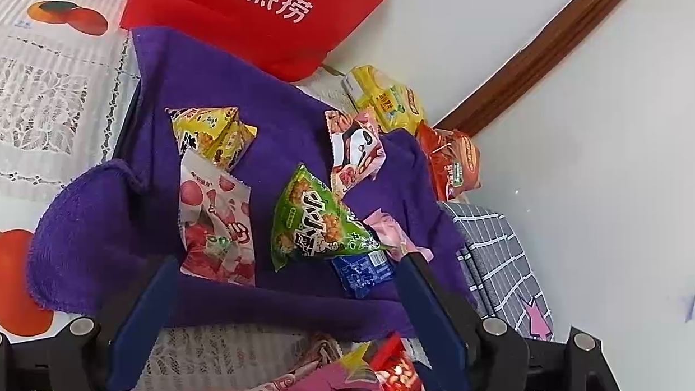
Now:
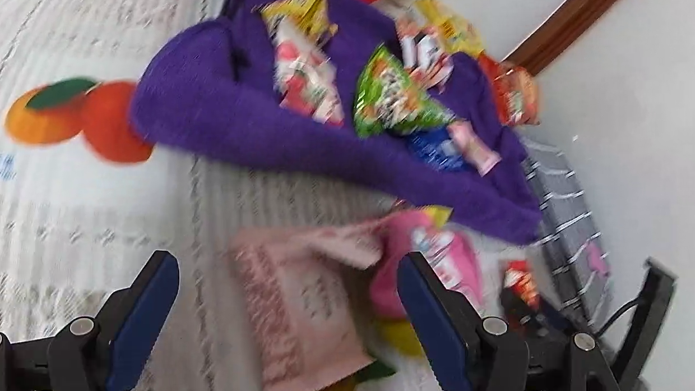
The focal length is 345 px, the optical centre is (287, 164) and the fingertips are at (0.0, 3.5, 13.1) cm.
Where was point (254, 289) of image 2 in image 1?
out of view
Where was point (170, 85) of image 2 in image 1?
[61, 252]
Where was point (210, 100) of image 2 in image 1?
[103, 272]
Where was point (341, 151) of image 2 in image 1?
[250, 307]
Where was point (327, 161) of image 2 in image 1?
[236, 315]
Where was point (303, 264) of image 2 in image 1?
out of view
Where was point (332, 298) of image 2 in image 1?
out of view
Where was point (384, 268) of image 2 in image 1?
out of view
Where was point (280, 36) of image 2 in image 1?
[184, 172]
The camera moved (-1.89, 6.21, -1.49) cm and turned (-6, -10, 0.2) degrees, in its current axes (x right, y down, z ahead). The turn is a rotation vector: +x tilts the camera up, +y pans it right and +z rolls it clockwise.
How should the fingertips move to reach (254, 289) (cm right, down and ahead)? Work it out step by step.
Same point in image 1: out of view, so can't triangulate
Estimated depth ≈ 14.1 cm
Right of the camera ≈ -1.4 cm
Down from the camera ≈ 5.4 cm
From the fingertips = (right, down, depth) - fingertips = (-1.4, 5.4, 14.1) - (0.0, 3.5, 13.1) = (-1.4, 1.9, 1.0) cm
Between the fingers? no
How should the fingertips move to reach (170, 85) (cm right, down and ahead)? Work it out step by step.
Same point in image 1: (61, 252)
Lens distortion: too large to triangulate
Estimated depth ≈ 15.2 cm
Right of the camera ≈ -5.5 cm
Down from the camera ≈ -3.7 cm
From the fingertips = (right, down, depth) - fingertips = (-5.5, -3.7, 15.2) - (0.0, 3.5, 13.1) = (-5.5, -7.2, 2.1) cm
Between the fingers? no
